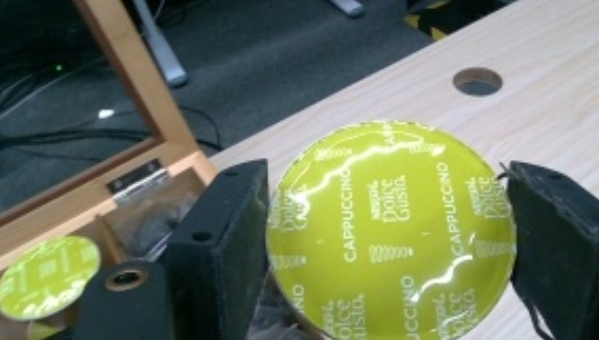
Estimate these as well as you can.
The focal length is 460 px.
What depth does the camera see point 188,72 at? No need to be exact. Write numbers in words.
One thousand eight hundred four millimetres
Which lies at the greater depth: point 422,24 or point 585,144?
Point 422,24
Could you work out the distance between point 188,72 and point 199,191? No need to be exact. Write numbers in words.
One thousand five hundred sixty-four millimetres
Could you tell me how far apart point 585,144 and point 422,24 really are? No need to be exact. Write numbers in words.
One thousand four hundred eighty-six millimetres
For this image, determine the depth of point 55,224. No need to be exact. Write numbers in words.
Three hundred fourteen millimetres
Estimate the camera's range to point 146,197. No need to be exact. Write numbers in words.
Three hundred twenty-four millimetres
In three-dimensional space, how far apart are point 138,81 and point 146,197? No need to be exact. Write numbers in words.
Seventy-eight millimetres
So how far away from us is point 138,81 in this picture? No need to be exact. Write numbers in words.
Three hundred eighteen millimetres
